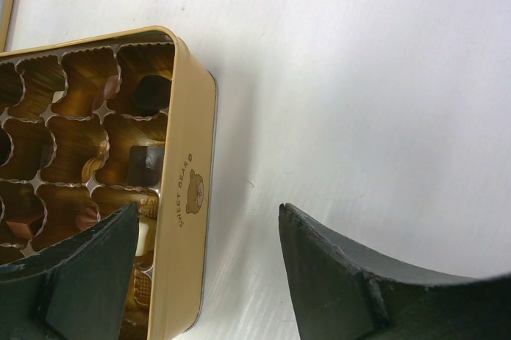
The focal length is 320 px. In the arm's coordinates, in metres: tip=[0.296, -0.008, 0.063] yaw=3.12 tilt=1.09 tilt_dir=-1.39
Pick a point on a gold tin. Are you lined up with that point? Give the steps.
Gold tin: pixel (23, 114)
Spot straight below the gripper: (240, 213)
Offset right in the picture ≈ -0.152 m
Offset up in the picture ≈ 0.072 m
Picture right, in the arm's axes = (cos(yaw), sin(yaw)) = (cos(3.12), sin(3.12)) = (-1.000, 0.022)
Picture up, in the arm's axes = (-sin(yaw), cos(yaw)) = (-0.022, -1.000)
Move = offset right × picture right + offset up × picture up = -0.152 × (-1.000, 0.022) + 0.072 × (-0.022, -1.000) = (0.150, -0.075) m
Goal = tip + move = (0.296, -0.008) + (0.150, -0.075) = (0.446, -0.083) m
Distance to move = √(0.150² + (-0.075)²) = 0.168 m
Lined up (within 0.02 m)? 0.168 ≥ 0.02, so no
